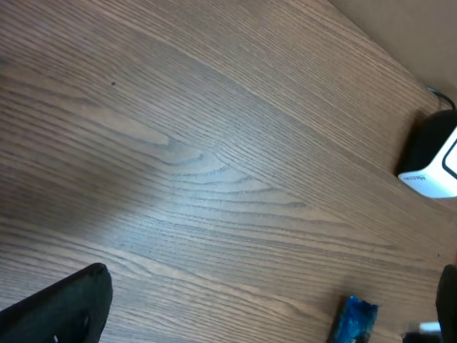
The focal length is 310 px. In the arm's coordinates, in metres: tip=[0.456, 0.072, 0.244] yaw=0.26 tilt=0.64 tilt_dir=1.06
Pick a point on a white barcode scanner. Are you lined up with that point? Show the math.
White barcode scanner: at (455, 141)
Where the gripper would land if lowered straight down: (156, 200)
Offset right in the image ≈ 0.368 m
Offset up in the image ≈ 0.073 m
Image right, in the arm's axes = (cos(yaw), sin(yaw)) = (cos(0.26), sin(0.26)) = (0.966, 0.257)
Image up, in the arm's axes = (-sin(yaw), cos(yaw)) = (-0.257, 0.966)
Move = offset right × image right + offset up × image up = 0.368 × (0.966, 0.257) + 0.073 × (-0.257, 0.966) = (0.337, 0.165) m
New position = tip + move = (0.456, 0.072) + (0.337, 0.165) = (0.793, 0.237) m
Distance to move = √(0.337² + 0.165²) = 0.375 m
Lined up (within 0.02 m)? 0.375 ≥ 0.02, so no
